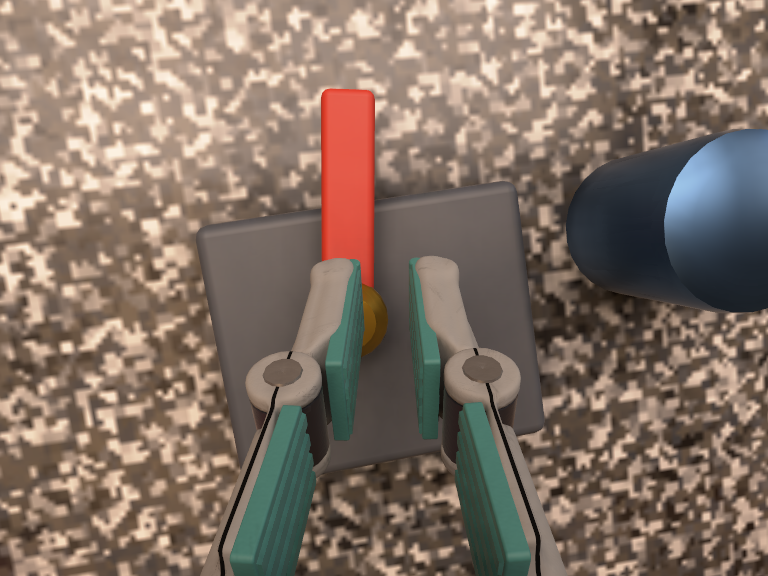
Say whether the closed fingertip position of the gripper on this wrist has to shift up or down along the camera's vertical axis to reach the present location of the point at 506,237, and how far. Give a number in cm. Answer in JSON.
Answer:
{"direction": "up", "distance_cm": 2.8}

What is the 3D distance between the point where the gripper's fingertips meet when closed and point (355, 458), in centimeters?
8.0

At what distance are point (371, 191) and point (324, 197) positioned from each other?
0.052 feet

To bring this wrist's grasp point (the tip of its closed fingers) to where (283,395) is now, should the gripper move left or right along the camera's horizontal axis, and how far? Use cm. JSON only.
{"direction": "left", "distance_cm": 1.9}

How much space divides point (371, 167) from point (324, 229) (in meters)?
0.03

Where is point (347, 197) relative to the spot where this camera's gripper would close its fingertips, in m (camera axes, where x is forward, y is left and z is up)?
(0.036, 0.013, 0.040)

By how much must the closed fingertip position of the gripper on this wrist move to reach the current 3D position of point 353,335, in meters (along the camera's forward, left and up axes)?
(-0.011, 0.008, -0.002)

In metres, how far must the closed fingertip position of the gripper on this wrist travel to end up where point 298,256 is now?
0.06

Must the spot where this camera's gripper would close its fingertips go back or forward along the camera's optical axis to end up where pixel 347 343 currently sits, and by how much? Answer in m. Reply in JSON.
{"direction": "back", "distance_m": 0.022}

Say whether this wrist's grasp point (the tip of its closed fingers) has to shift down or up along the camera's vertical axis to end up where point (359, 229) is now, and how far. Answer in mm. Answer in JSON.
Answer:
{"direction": "up", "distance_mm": 29}

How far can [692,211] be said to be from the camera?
0.480 ft

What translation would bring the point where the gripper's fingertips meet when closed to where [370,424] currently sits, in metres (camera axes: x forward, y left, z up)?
(0.057, 0.005, -0.042)

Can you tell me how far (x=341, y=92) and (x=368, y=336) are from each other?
81mm

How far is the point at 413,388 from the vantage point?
19.3 centimetres

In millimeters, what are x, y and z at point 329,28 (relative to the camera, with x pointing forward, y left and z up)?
(190, 20, 96)

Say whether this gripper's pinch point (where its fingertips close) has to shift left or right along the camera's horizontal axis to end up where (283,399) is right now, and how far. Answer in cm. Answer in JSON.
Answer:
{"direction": "left", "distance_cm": 1.9}

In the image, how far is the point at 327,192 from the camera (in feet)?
0.56

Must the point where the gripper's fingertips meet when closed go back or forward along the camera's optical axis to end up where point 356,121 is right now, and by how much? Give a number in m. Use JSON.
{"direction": "forward", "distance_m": 0.033}

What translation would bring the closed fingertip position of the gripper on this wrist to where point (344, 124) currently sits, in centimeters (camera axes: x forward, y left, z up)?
(3.3, 1.3, 6.4)

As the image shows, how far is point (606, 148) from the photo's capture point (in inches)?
8.12
